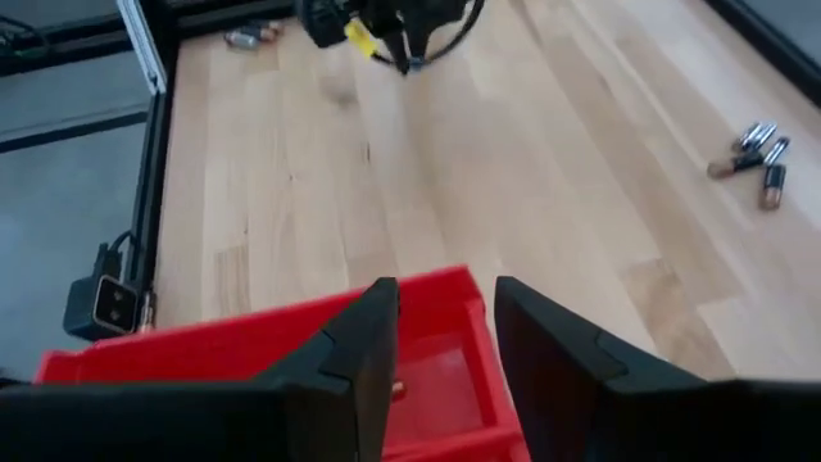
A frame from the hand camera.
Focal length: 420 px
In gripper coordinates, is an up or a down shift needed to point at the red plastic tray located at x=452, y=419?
It's down in the gripper's frame.
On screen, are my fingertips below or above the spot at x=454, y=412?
The fingertips appear above the spot at x=454, y=412 in the image.
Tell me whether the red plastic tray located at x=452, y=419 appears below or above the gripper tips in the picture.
The red plastic tray located at x=452, y=419 appears below the gripper tips in the picture.
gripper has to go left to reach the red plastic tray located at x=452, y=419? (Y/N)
N
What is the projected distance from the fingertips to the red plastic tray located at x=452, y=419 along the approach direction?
About 6.0 in along the axis.
